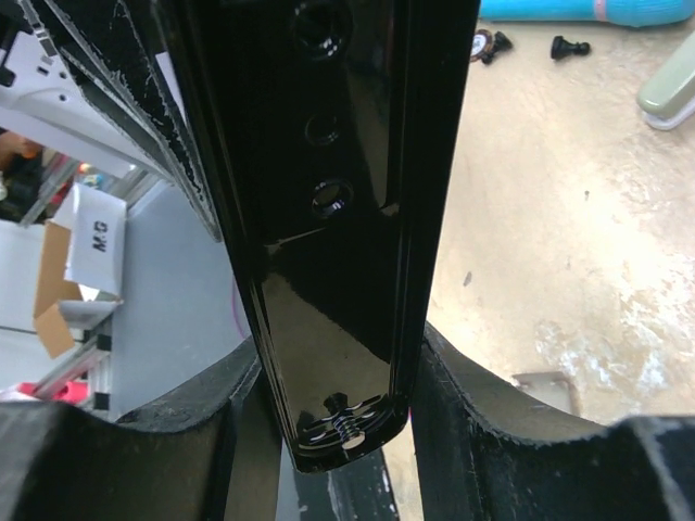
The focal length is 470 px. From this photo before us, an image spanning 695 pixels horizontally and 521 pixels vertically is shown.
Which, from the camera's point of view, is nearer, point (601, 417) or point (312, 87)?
point (312, 87)

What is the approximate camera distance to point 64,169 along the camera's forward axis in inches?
56.45

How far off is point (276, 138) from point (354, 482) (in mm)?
447

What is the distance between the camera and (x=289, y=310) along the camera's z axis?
9.3cm

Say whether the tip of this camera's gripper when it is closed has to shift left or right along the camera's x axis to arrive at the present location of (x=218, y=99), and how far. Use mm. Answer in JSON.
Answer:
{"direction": "left", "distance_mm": 17}

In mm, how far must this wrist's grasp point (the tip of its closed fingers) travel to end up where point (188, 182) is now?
75

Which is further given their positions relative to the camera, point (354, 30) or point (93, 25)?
point (93, 25)

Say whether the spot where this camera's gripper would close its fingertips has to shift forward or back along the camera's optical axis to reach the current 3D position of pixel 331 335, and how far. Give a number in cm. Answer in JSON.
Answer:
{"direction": "back", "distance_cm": 4.6}

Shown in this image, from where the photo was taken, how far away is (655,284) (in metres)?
0.344

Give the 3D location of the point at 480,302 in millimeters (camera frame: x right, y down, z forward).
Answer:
(122, 38, 429)

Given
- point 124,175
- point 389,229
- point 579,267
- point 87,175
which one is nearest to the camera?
point 389,229

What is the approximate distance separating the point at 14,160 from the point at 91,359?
1.084m

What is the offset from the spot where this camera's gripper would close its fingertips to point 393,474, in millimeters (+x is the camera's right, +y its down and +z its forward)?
(43, 170, 284)

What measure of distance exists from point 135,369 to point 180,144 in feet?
2.381

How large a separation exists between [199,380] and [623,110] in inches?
17.03

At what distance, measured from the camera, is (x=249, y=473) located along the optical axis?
0.082m

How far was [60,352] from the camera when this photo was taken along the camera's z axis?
2.661ft

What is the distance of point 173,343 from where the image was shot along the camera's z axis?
72.3cm

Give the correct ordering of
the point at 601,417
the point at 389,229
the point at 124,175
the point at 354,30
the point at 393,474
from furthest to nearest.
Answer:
1. the point at 124,175
2. the point at 393,474
3. the point at 601,417
4. the point at 389,229
5. the point at 354,30

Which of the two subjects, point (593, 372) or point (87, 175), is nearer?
point (593, 372)

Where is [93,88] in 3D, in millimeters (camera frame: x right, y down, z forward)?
(-90, -61, 169)

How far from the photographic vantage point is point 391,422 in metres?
0.131

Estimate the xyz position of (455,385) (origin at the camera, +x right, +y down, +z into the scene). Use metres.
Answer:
(0.020, 0.023, 0.087)

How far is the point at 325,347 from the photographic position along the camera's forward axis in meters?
0.104

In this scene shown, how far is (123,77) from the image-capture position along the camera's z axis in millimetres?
133

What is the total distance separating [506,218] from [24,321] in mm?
2701

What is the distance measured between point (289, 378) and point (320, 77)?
67 millimetres
